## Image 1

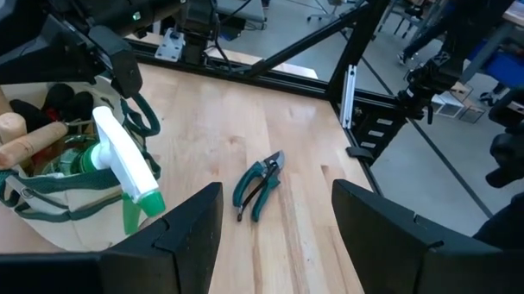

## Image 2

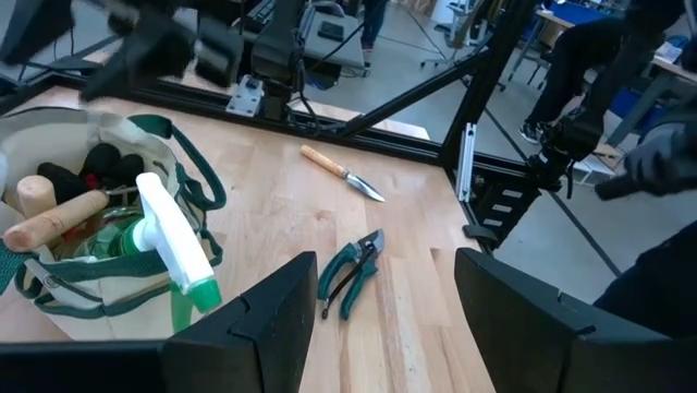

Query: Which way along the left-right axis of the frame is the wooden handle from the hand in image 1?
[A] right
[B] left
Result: B
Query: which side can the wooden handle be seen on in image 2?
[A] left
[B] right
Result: A
